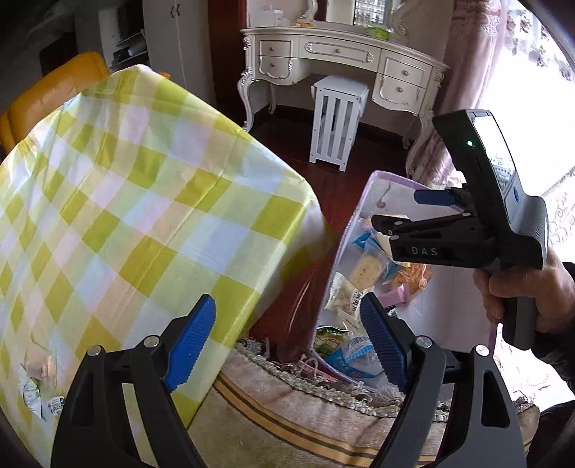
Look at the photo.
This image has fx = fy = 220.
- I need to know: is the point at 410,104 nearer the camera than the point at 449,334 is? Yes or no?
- no
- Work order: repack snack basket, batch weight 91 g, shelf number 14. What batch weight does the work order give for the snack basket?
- The work order gives a batch weight of 91 g.
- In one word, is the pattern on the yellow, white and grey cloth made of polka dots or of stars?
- Checks
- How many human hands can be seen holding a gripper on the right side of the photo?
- One
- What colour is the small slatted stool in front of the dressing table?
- White
